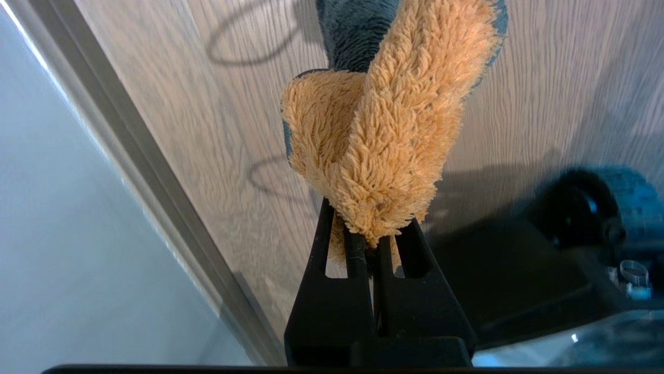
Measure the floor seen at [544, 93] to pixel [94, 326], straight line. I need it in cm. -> 58.5 centimeters
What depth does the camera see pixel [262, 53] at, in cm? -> 39.3 centimeters
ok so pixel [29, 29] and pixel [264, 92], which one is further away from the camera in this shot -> pixel [264, 92]
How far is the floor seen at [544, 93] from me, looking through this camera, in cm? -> 42.7 centimeters
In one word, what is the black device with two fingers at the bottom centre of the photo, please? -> Gripper
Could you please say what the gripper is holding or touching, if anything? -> A fluffy orange cloth
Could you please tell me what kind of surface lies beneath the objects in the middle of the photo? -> A wood-grain surface lies beneath them.
